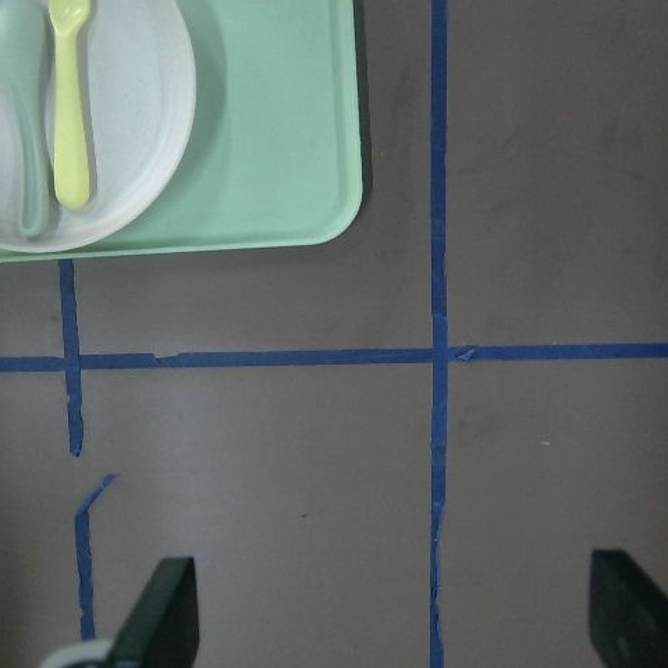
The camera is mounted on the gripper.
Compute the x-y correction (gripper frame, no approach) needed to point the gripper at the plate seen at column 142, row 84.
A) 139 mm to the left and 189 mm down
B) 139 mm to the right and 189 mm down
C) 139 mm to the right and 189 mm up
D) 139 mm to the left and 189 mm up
D
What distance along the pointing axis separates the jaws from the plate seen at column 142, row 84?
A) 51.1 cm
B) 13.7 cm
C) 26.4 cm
C
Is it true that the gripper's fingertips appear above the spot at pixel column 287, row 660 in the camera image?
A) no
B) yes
B
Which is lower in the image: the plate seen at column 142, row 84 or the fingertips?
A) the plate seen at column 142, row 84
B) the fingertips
B
